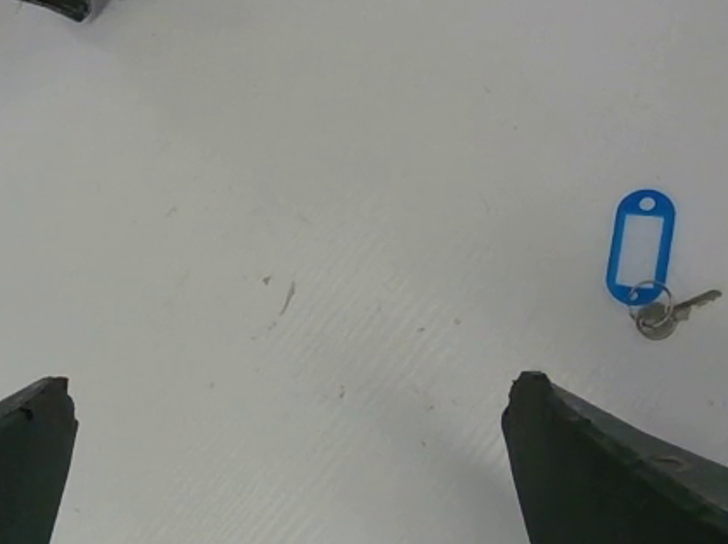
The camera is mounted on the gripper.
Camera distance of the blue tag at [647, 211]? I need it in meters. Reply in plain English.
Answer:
Seen from the camera, the blue tag at [647, 211] lies at a depth of 0.306 meters.
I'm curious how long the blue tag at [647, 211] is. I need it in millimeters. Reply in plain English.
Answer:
Measured along its longest side, the blue tag at [647, 211] is about 49 millimeters.
